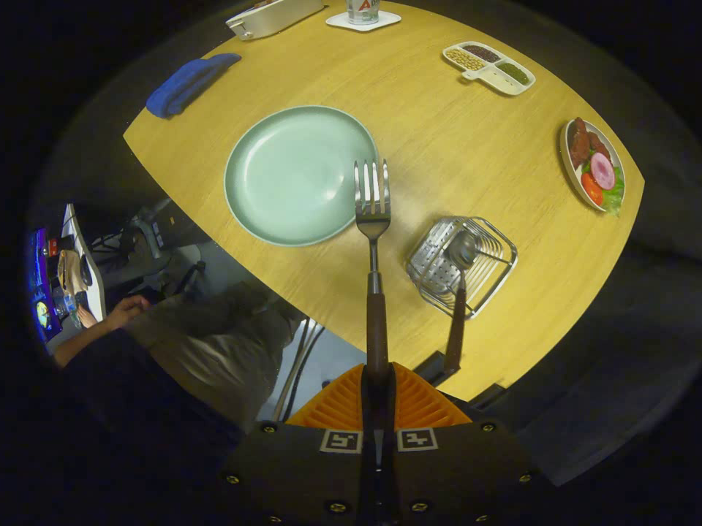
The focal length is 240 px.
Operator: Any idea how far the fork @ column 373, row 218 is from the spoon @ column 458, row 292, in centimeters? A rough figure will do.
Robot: ~13 centimetres
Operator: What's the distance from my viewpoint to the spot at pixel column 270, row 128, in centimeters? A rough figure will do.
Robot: ~26 centimetres
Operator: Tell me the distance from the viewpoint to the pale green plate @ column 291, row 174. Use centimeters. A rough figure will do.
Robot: ~29 centimetres
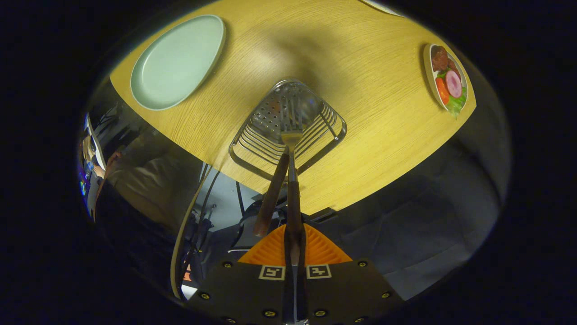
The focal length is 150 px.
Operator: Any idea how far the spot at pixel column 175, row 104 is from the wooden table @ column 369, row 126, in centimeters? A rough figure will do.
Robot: ~31 centimetres
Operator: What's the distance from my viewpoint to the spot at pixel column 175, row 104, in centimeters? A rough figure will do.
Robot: ~14 centimetres
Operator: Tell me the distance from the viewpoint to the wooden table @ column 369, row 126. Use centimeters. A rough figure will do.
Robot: ~22 centimetres
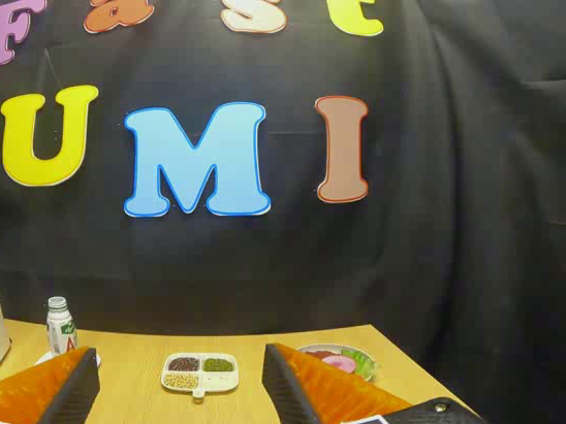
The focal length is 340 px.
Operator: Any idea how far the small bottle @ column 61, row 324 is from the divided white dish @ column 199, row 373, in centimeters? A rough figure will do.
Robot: ~31 centimetres
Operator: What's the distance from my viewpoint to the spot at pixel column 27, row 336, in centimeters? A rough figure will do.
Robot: ~66 centimetres
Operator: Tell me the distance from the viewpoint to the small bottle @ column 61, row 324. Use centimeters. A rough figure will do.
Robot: ~52 centimetres
